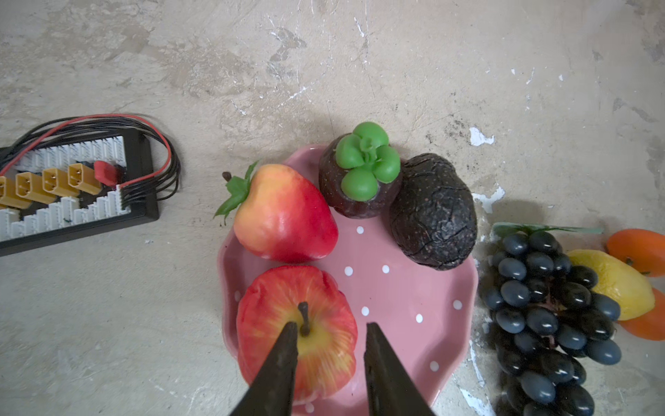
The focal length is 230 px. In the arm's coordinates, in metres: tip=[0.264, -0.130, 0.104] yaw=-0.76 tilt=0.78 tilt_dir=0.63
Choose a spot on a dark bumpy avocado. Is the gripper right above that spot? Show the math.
Dark bumpy avocado: at (434, 212)
Going straight down, the gripper lands at: (324, 328)
Offset right in the image ≈ 0.072 m
Offset up in the image ≈ 0.060 m
Image right, in the arm's axes = (cos(yaw), sin(yaw)) = (cos(-0.76), sin(-0.76)) = (0.725, -0.689)
Image up, in the arm's axes = (-sin(yaw), cos(yaw)) = (0.689, 0.725)
Move = offset right × image right + offset up × image up = 0.072 × (0.725, -0.689) + 0.060 × (0.689, 0.725) = (0.094, -0.006) m
Goal = tip + move = (0.264, -0.130) + (0.094, -0.006) = (0.358, -0.136) m
Length of the move = √(0.094² + (-0.006)²) = 0.094 m
Lined up (within 0.02 m)? 0.094 ≥ 0.02, so no
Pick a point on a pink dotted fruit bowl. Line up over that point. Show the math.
Pink dotted fruit bowl: at (403, 287)
Going straight down, the gripper lands at: (324, 328)
Offset right in the image ≈ 0.076 m
Offset up in the image ≈ 0.016 m
Image right, in the arm's axes = (cos(yaw), sin(yaw)) = (cos(-0.76), sin(-0.76)) = (0.725, -0.689)
Image up, in the arm's axes = (-sin(yaw), cos(yaw)) = (0.689, 0.725)
Move = offset right × image right + offset up × image up = 0.076 × (0.725, -0.689) + 0.016 × (0.689, 0.725) = (0.066, -0.041) m
Goal = tip + move = (0.264, -0.130) + (0.066, -0.041) = (0.330, -0.171) m
Length of the move = √(0.066² + (-0.041)²) = 0.078 m
Already lined up (within 0.02 m)? 0.078 ≥ 0.02, so no
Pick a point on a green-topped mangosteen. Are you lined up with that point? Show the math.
Green-topped mangosteen: at (360, 173)
Going straight down, the gripper lands at: (324, 328)
Offset right in the image ≈ 0.023 m
Offset up in the image ≈ 0.080 m
Image right, in the arm's axes = (cos(yaw), sin(yaw)) = (cos(-0.76), sin(-0.76)) = (0.725, -0.689)
Image up, in the arm's axes = (-sin(yaw), cos(yaw)) = (0.689, 0.725)
Move = offset right × image right + offset up × image up = 0.023 × (0.725, -0.689) + 0.080 × (0.689, 0.725) = (0.072, 0.042) m
Goal = tip + move = (0.264, -0.130) + (0.072, 0.042) = (0.336, -0.088) m
Length of the move = √(0.072² + 0.042²) = 0.083 m
Lined up (within 0.02 m)? 0.083 ≥ 0.02, so no
